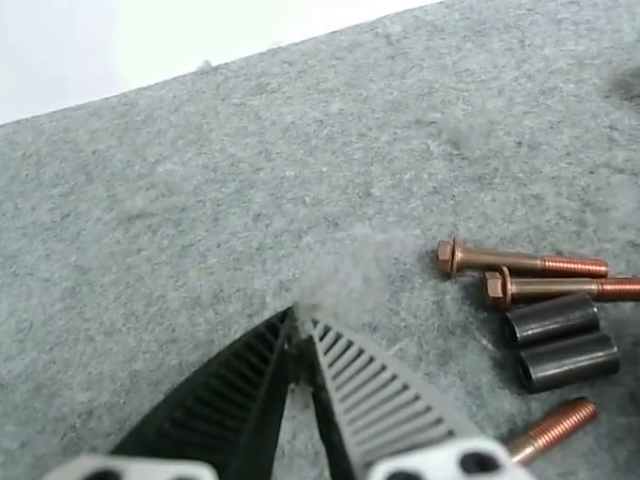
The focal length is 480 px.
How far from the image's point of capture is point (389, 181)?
0.28m

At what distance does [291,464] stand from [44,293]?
0.17m

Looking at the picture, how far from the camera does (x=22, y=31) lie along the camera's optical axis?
14.75 inches

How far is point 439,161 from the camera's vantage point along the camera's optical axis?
11.06 inches

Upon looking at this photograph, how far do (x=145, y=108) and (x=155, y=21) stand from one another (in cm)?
6.9

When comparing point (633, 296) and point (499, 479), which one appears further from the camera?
point (633, 296)

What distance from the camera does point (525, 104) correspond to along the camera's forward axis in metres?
0.30

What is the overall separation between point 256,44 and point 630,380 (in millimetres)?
362

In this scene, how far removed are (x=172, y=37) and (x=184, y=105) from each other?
6.5 centimetres

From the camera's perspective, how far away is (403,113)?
31.9 cm

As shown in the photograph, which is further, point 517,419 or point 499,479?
point 517,419

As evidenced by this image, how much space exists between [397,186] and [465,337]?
10.1 cm

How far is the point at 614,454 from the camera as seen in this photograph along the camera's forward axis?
0.539 feet

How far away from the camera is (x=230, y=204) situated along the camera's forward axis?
0.950ft

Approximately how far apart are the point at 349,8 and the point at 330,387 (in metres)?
0.38

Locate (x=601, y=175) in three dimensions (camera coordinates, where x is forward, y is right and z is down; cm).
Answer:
(25.1, 14.6, -3.3)

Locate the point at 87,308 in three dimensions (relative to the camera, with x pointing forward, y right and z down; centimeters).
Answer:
(25.4, -12.2, 3.6)

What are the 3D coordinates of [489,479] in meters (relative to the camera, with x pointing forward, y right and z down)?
(0.073, 0.026, 0.037)

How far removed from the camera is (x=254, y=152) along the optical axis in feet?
1.05

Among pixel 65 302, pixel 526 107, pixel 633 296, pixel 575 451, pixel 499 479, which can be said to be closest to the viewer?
pixel 499 479

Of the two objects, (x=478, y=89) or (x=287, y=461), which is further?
(x=478, y=89)

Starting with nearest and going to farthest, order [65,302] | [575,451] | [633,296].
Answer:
[575,451]
[633,296]
[65,302]

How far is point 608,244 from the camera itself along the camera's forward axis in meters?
0.22
